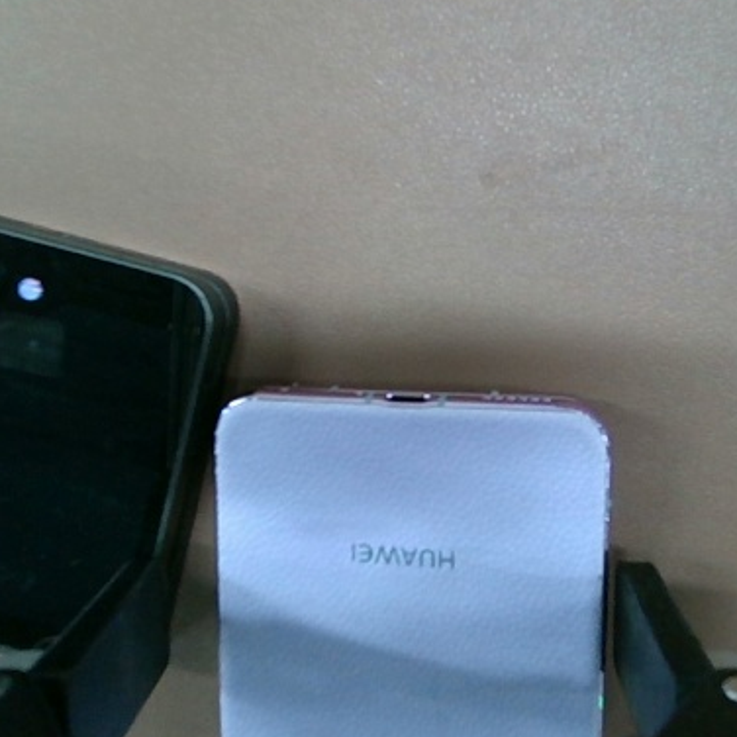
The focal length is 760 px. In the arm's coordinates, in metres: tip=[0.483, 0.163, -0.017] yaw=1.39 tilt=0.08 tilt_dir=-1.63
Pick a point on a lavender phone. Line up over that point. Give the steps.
Lavender phone: at (414, 569)
Where the gripper would land: (391, 580)
Error right in the image ≈ 0.009 m
Error up in the image ≈ 0.014 m
Image right, in the arm's axes = (cos(yaw), sin(yaw)) = (cos(1.39), sin(1.39)) = (0.180, 0.984)
Image up, in the arm's axes = (-sin(yaw), cos(yaw)) = (-0.984, 0.180)
Move = error right × image right + error up × image up = 0.009 × (0.180, 0.984) + 0.014 × (-0.984, 0.180) = (-0.012, 0.011) m
Target = tip + move = (0.483, 0.163) + (-0.012, 0.011) = (0.471, 0.174) m
Distance to move = √((-0.012)² + 0.011²) = 0.016 m
Lined up before moving (within 0.02 m)? 0.016 < 0.02, so yes
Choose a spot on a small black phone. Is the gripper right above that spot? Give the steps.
Small black phone: at (4, 422)
Where the gripper would land: (391, 580)
Error right in the image ≈ -0.071 m
Error up in the image ≈ 0.040 m
Image right, in the arm's axes = (cos(yaw), sin(yaw)) = (cos(1.39), sin(1.39)) = (0.180, 0.984)
Image up, in the arm's axes = (-sin(yaw), cos(yaw)) = (-0.984, 0.180)
Move = error right × image right + error up × image up = -0.071 × (0.180, 0.984) + 0.040 × (-0.984, 0.180) = (-0.052, -0.063) m
Target = tip + move = (0.483, 0.163) + (-0.052, -0.063) = (0.431, 0.100) m
Distance to move = √((-0.052)² + (-0.063)²) = 0.082 m
Lined up (within 0.02 m)? 0.082 ≥ 0.02, so no
